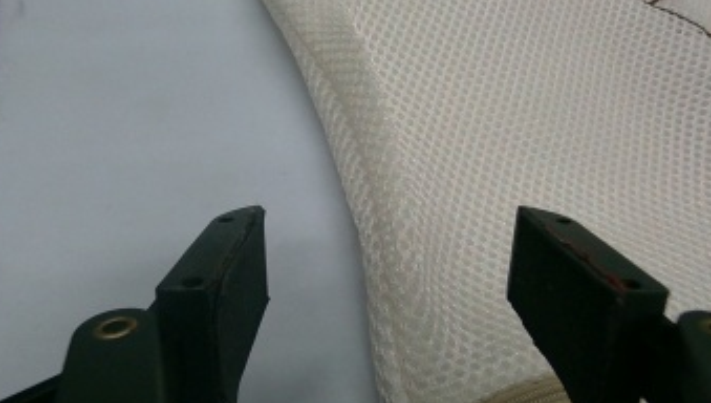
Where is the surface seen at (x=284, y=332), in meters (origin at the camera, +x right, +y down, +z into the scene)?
(-0.022, 0.040, 0.137)

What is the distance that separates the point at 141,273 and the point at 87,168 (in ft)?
0.157

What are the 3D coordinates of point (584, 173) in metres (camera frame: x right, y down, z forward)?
(0.091, -0.011, 0.183)

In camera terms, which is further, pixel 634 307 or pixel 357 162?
pixel 357 162

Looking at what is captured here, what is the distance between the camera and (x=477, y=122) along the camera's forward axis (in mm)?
189

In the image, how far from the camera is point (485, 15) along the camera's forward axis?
8.22 inches

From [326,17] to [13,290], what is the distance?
0.151 meters

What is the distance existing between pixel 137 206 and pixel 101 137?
0.115 ft

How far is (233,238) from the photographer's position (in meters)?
0.084

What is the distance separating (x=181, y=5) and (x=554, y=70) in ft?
0.569

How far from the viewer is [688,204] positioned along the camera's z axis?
179 millimetres

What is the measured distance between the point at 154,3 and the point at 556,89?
0.187 meters

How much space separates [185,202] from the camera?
0.157m

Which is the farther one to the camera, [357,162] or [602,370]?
[357,162]

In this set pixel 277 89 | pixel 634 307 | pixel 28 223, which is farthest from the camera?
pixel 277 89

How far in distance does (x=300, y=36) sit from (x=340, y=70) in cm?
2.6

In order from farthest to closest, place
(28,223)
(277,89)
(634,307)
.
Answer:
(277,89)
(28,223)
(634,307)

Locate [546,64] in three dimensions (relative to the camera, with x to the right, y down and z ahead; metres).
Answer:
(0.086, -0.062, 0.207)

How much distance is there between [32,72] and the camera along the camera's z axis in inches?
7.08

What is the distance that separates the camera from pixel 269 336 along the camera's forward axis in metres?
0.136

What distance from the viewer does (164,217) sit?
0.502 feet

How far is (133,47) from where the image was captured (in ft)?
0.637

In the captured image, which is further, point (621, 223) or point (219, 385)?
point (621, 223)
